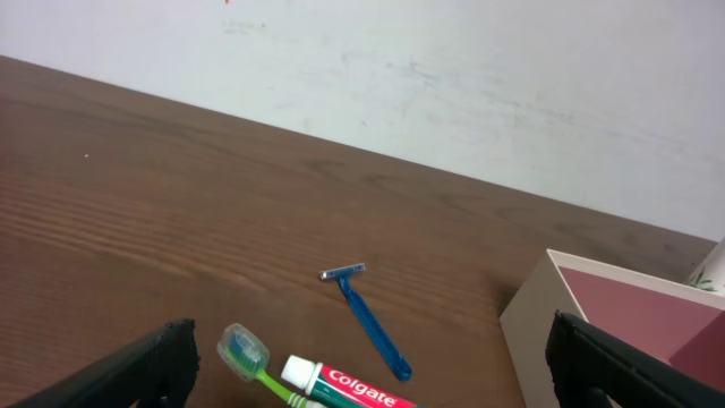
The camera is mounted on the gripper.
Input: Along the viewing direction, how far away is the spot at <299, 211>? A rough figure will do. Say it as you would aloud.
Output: forty-two centimetres
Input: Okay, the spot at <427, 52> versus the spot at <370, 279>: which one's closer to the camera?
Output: the spot at <370, 279>
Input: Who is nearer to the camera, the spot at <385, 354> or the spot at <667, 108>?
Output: the spot at <385, 354>
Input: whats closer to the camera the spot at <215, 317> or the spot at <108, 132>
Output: the spot at <215, 317>
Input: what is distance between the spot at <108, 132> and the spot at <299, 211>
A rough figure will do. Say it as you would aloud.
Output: twenty-seven centimetres
